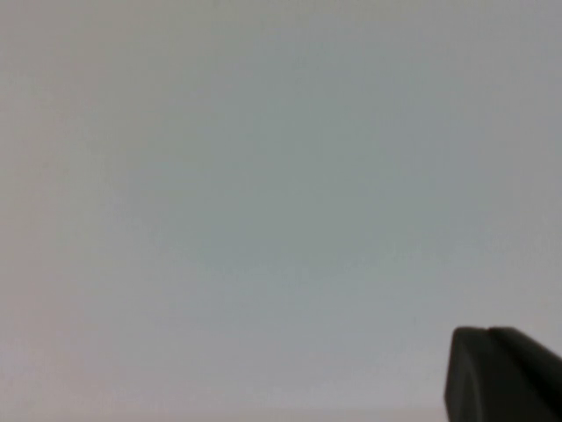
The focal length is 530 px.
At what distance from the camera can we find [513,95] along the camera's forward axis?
1.571 feet

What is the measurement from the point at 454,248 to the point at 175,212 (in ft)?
0.897

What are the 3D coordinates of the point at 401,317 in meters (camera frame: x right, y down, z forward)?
(0.128, 0.102, 0.535)

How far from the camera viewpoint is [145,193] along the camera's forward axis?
517 millimetres

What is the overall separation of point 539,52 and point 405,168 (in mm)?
151

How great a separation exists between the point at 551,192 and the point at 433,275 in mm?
132

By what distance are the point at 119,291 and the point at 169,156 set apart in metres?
0.153

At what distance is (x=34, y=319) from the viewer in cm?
55.7

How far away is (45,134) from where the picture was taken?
505 millimetres

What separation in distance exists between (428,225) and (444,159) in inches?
2.54

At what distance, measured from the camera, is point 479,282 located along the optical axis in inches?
20.46

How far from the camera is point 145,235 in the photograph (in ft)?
1.738

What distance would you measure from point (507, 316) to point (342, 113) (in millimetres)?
258

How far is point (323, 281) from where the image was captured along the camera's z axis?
1.766 ft

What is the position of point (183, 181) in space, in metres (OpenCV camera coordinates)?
(-0.087, -0.034, 0.512)

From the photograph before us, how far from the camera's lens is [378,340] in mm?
544

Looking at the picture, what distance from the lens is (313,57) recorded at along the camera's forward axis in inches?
18.81

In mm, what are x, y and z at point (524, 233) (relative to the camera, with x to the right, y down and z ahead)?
(237, 16, 506)
